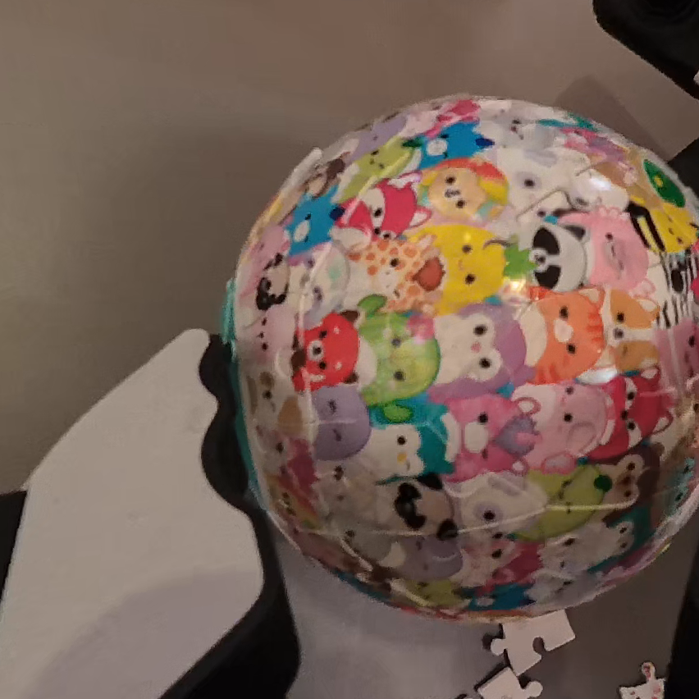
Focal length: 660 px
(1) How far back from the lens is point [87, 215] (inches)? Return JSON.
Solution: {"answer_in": 8.7}
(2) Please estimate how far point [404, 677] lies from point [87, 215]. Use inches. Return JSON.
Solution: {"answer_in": 7.0}
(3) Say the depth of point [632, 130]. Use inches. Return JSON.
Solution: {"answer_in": 11.6}
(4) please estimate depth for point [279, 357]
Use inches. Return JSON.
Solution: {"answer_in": 5.0}
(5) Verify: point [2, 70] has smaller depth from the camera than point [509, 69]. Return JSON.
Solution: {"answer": true}
